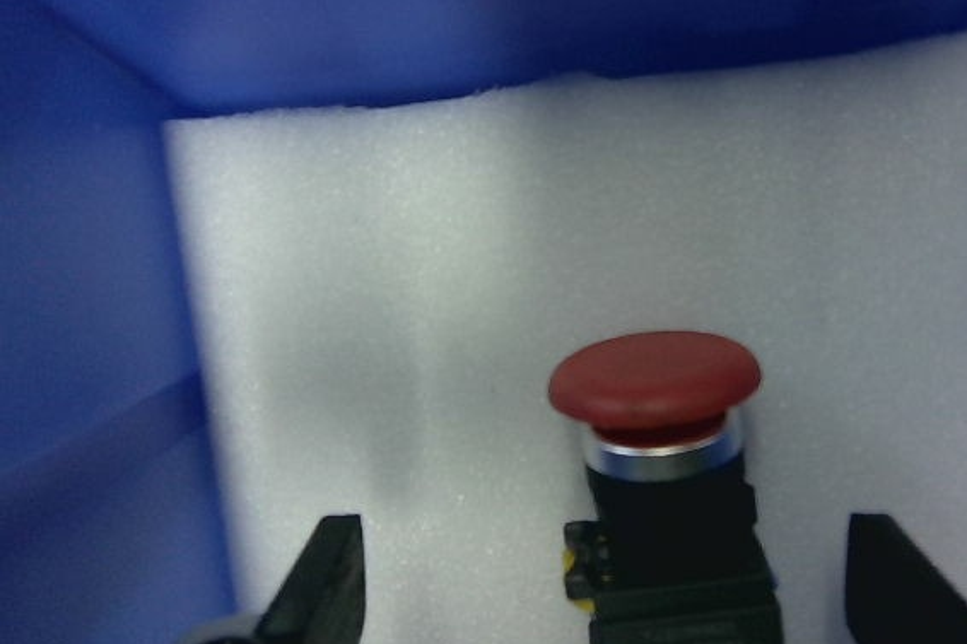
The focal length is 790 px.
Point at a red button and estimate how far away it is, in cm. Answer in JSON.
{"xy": [662, 386], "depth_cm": 13.3}
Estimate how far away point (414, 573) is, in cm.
16.9
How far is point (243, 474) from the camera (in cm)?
16.7
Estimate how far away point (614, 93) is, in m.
0.159
